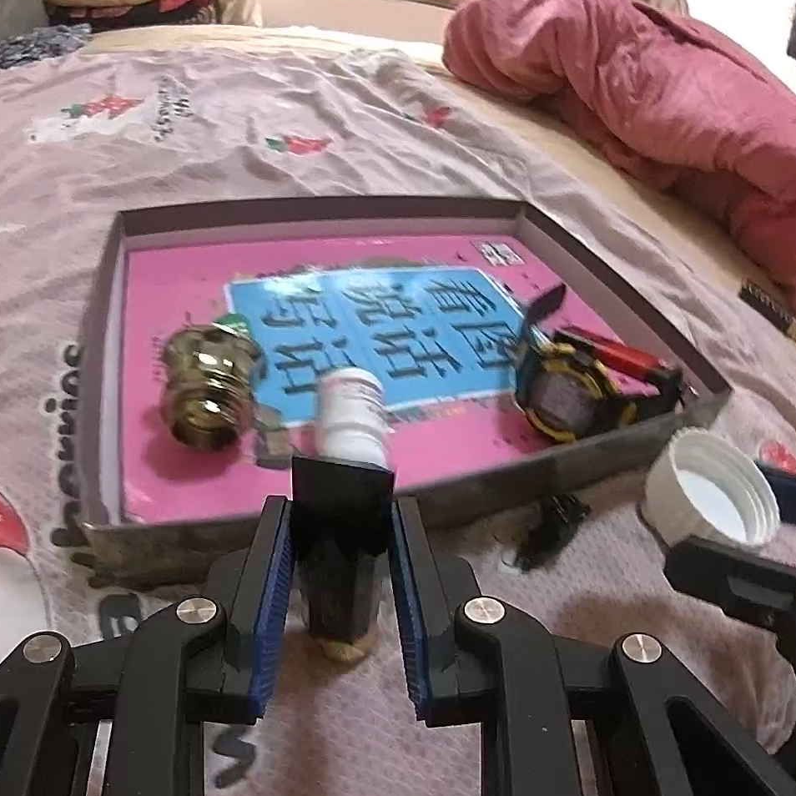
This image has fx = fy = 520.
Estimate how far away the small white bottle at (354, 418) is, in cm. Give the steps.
Actual span ≈ 2.6 cm
Opposite edges: (317, 418), (385, 418)
Apparent span = 385 − 317 = 68 px
Distance from the camera = focal length × actual span / apparent span = 520 × 2.6 / 68 = 19.9 cm
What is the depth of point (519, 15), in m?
0.793
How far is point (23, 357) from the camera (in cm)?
22.3
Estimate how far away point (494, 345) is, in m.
0.275
